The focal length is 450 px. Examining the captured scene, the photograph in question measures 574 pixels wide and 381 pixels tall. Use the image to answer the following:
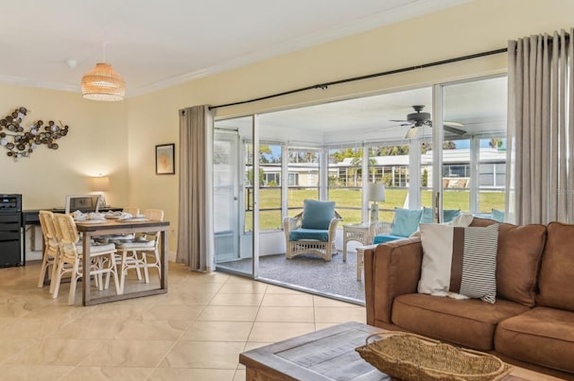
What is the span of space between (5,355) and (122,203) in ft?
15.7

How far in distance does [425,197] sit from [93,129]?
531cm

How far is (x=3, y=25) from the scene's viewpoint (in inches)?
173

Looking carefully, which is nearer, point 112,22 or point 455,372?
point 455,372

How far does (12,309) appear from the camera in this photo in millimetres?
4180

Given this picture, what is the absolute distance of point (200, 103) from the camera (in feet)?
20.2

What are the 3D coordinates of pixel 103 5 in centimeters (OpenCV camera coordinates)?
(-157, -159, 389)

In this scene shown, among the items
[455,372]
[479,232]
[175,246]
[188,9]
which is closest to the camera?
[455,372]

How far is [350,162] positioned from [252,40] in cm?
399

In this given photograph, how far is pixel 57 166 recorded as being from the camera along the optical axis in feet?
23.1

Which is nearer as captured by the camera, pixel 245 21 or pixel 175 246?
pixel 245 21

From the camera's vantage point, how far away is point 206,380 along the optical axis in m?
2.69

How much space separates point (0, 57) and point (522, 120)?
5.72 m

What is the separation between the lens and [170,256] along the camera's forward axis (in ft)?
22.3

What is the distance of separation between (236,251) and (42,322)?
2.63m

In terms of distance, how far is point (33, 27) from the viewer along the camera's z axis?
4444 millimetres

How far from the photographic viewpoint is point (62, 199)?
710 centimetres

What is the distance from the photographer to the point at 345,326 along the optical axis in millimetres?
2205

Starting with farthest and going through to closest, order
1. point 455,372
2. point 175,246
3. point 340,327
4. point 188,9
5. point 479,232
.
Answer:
1. point 175,246
2. point 188,9
3. point 479,232
4. point 340,327
5. point 455,372

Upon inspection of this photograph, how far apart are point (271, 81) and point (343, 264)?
302 centimetres

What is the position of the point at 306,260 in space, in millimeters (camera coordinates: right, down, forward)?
(314, 1104, 7158)

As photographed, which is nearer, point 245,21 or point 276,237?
point 245,21

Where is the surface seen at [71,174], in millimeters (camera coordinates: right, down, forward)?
(-3410, -254, 7184)
